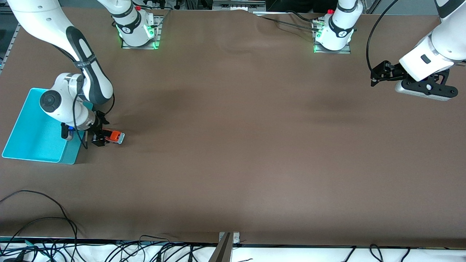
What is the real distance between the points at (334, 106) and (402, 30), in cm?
63.4
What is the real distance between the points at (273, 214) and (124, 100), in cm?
87.1
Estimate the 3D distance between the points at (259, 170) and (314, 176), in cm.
23.6
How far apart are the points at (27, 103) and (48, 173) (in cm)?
32.9
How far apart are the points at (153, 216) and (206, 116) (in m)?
0.49
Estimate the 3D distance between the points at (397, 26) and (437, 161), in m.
0.74
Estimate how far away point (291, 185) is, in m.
1.02
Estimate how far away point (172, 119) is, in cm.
112.4
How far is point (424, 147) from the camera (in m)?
1.09
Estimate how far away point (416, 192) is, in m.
1.02
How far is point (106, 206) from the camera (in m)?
1.00
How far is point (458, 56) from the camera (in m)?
0.47
